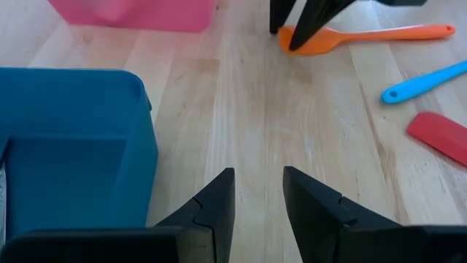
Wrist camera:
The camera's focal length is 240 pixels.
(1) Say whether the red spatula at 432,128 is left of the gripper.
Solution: no
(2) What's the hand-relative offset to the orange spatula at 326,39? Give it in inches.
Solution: right by 3.5 inches, up by 2.5 inches, forward by 7.1 inches
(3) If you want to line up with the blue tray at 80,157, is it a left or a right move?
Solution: left
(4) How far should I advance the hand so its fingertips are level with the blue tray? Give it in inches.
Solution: 2.7 inches
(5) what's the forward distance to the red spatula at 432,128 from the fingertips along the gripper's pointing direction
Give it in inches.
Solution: 3.8 inches
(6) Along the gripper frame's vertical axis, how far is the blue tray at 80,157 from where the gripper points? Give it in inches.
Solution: down by 1.0 inches
